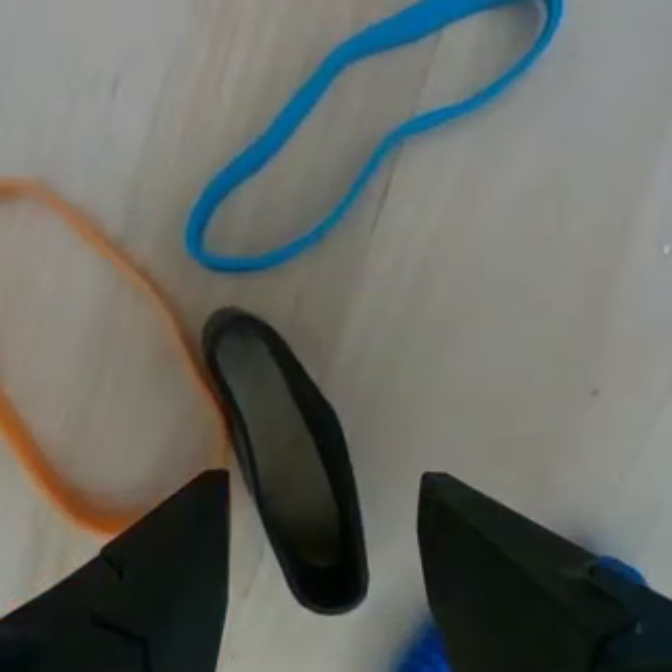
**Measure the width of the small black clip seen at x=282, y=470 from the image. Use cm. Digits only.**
2.1

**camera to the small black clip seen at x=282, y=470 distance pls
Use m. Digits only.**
0.132

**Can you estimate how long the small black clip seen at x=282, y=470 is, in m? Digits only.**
0.060

